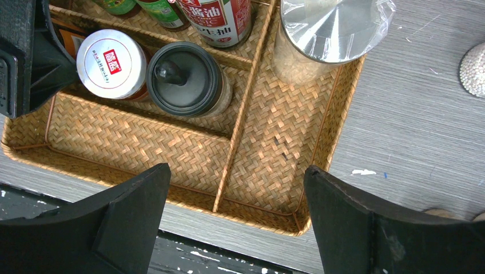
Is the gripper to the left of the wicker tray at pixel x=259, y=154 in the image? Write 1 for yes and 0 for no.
1
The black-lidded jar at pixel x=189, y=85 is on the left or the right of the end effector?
left
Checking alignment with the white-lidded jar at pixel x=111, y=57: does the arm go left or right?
left
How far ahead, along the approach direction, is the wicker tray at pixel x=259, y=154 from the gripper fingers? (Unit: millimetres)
around 106 mm
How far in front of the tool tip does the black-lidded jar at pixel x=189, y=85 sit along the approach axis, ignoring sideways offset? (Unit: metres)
around 0.081 m
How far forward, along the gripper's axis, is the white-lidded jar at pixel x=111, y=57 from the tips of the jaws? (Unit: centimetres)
around 11.5 cm
